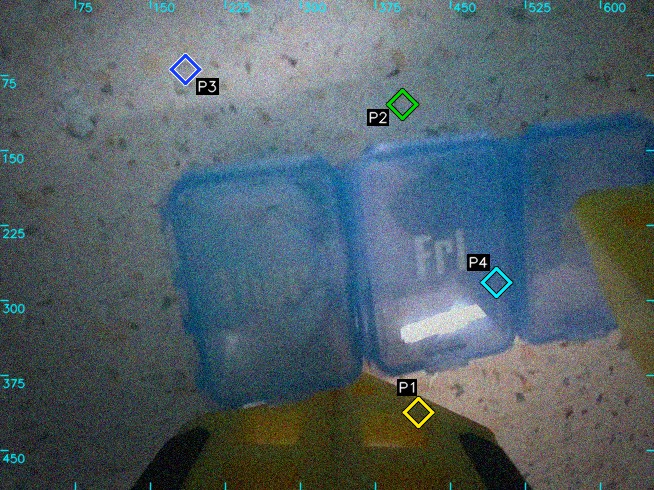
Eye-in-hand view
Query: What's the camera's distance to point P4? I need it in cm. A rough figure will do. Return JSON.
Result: {"value_cm": 8}
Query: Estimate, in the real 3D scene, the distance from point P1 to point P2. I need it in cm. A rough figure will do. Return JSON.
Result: {"value_cm": 6}
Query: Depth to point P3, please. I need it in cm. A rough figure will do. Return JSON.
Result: {"value_cm": 8}
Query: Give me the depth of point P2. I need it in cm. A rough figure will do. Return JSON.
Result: {"value_cm": 8}
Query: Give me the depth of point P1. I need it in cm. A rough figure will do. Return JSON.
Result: {"value_cm": 7}
